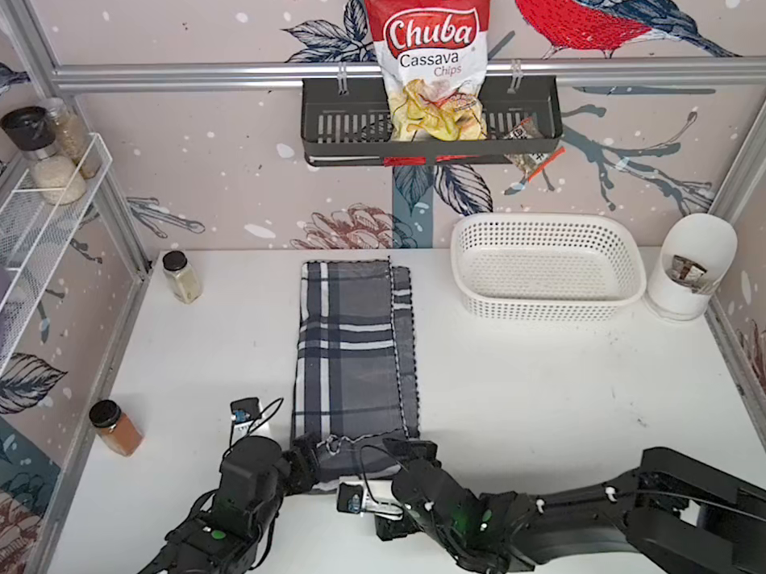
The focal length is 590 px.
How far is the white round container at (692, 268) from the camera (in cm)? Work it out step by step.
Opposite edges: (678, 322), (705, 215)
Physical size ~ 20.4 cm
Size in the image = sqrt((705 - 678)**2 + (322 - 215)**2) = 110 px
Distance from the camera = focal length * physical size / size in the image = 590 * 20.4 / 110 = 109.4 cm
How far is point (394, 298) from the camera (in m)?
1.154
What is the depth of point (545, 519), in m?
0.607
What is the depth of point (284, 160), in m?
1.118
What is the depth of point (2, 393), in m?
0.866
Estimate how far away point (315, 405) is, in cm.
100.5
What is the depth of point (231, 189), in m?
1.167
